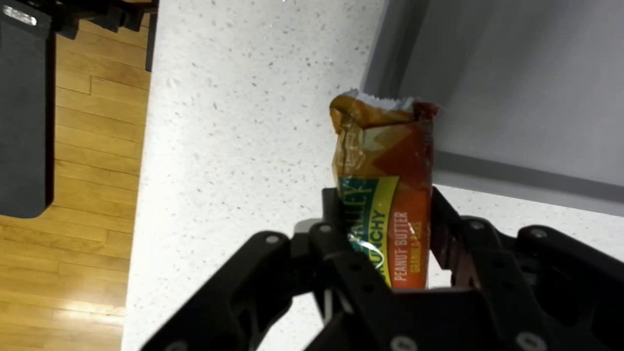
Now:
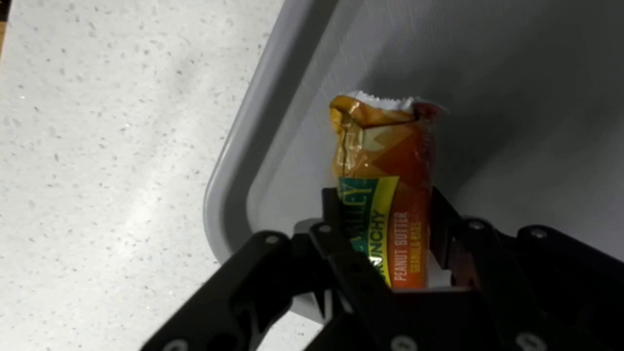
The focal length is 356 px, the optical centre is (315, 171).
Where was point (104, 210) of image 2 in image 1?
[260, 144]
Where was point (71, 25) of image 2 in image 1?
out of view
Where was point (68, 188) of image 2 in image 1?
[228, 132]
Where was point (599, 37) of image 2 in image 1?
out of view
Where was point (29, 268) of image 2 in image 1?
[199, 218]
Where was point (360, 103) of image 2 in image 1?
moved
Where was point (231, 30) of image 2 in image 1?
out of view
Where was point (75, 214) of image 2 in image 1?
[235, 155]
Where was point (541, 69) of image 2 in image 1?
out of view
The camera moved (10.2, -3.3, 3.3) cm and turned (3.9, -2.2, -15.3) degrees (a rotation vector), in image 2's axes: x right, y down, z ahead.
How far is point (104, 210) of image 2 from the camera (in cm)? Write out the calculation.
Same point in image 1: (260, 144)
Lens distortion: small
Corrected for the turn = (260, 144) rotated by (-3.9, 2.2, 15.3) degrees = (280, 156)
Parallax in x = 280 - 104 = 176 px
Pixels from centre = 280 - 315 = -35 px
Depth = (focal length * move right - pixels from centre * move ahead) / parallax = (356 * 10.2 - (-35) * 3.3) / 176 = (3631.2 - (-115.5)) / 176 = 3746.7 / 176 = 21.3 cm
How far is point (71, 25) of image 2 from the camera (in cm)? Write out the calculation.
Same point in image 1: out of view, so can't triangulate
Estimated depth: about 17.5 cm
